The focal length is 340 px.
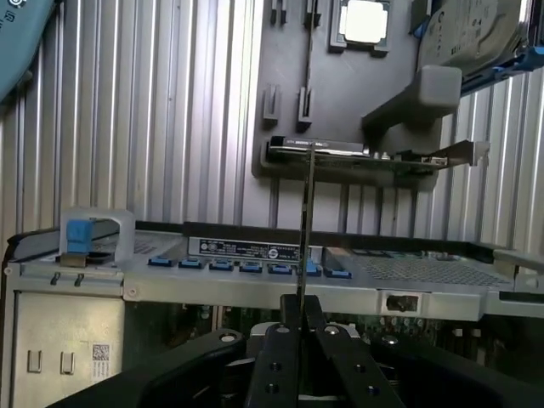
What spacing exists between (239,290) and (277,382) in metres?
0.13

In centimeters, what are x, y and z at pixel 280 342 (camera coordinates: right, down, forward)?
(0.3, 4.1, 10.1)

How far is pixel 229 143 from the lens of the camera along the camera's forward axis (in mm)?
369

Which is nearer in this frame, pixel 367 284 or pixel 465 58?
pixel 367 284

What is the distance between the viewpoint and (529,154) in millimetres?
385

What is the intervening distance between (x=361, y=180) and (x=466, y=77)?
0.457ft

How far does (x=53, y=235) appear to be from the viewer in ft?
0.77

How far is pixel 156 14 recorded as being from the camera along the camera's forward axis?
14.20 inches

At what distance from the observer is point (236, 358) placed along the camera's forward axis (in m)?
0.10

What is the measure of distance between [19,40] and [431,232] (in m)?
0.47

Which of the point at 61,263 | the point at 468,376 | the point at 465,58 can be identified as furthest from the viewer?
the point at 465,58

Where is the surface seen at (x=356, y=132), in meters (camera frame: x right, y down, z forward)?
(0.093, -0.083, 0.366)

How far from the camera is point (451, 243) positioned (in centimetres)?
36.6

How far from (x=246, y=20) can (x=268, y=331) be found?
1.165 ft

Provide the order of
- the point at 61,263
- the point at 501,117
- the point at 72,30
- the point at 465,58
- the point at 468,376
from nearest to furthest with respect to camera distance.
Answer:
the point at 468,376 < the point at 61,263 < the point at 465,58 < the point at 72,30 < the point at 501,117

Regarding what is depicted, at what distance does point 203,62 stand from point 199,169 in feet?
0.38

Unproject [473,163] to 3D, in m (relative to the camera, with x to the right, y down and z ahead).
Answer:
(0.155, -0.034, 0.254)

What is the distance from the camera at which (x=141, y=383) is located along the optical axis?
78mm

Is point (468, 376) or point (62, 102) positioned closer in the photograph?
point (468, 376)

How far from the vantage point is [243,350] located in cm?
10.2

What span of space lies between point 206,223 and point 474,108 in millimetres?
330

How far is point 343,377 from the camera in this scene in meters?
0.08

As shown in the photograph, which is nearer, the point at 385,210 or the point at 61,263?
the point at 61,263
